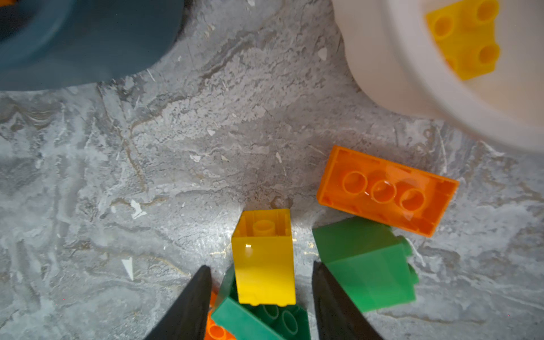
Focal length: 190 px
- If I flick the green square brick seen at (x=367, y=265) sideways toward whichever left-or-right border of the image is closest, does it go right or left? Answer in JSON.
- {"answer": "right"}
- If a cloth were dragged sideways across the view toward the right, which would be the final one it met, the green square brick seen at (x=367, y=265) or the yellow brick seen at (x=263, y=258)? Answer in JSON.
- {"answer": "the green square brick"}
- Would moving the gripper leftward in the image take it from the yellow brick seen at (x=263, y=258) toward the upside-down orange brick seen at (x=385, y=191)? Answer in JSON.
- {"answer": "no"}
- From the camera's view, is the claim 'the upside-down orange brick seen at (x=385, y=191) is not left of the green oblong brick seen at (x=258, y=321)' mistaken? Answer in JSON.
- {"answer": "no"}
